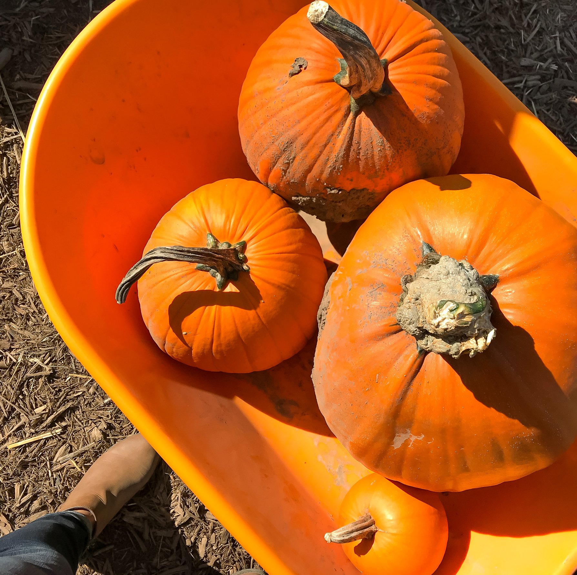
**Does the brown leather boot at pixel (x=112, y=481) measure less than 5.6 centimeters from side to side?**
no

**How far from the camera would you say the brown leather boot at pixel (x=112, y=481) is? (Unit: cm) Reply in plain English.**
Depth: 110.8 centimeters.

